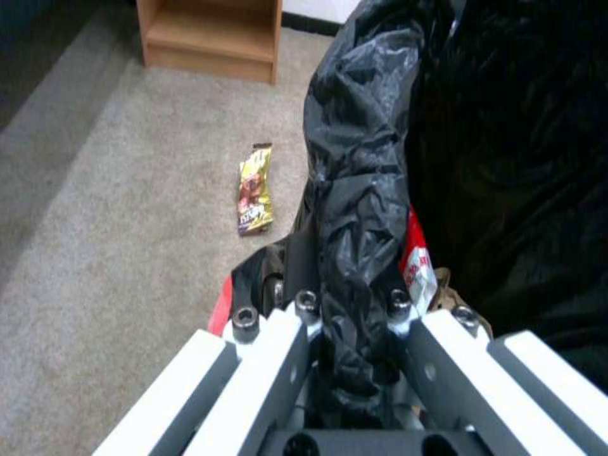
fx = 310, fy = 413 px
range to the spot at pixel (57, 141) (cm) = 66
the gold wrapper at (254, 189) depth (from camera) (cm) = 68
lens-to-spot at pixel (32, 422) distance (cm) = 39
